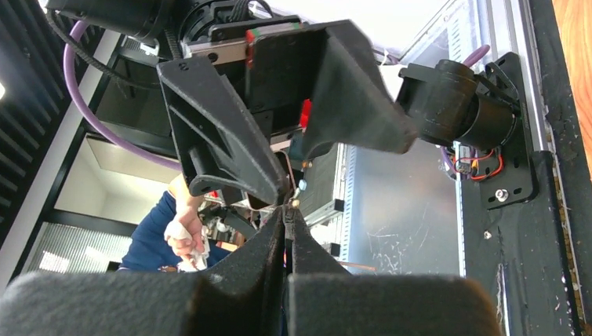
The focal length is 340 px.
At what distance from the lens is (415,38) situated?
69.1cm

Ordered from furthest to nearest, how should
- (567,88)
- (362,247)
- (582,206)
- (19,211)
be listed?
(19,211)
(362,247)
(567,88)
(582,206)

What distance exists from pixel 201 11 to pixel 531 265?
1.249 ft

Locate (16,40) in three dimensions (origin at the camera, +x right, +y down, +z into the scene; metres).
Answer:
(-2.298, -1.050, 2.803)

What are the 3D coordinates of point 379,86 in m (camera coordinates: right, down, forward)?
(0.037, -0.036, 0.149)

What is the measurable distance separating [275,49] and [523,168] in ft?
1.091

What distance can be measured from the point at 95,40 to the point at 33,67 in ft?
4.690

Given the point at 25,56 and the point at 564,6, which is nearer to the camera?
the point at 564,6

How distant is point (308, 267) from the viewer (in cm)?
8.2

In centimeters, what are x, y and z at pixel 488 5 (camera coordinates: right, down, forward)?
(29.1, -24.5, 50.3)

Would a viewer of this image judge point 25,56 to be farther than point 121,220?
No

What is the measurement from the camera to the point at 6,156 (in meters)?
3.052

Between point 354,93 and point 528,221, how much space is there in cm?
30.8

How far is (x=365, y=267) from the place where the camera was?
0.655 metres

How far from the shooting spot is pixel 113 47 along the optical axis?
14.356 ft

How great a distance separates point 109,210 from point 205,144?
4173 millimetres

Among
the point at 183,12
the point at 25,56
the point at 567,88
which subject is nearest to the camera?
the point at 183,12

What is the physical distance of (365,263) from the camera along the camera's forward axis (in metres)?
0.661

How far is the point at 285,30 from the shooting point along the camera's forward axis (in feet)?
0.555

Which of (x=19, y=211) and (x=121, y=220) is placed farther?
(x=121, y=220)

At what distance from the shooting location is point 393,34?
697mm

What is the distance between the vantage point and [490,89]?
1.254 ft

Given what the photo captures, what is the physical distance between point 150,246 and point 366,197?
2.379 feet
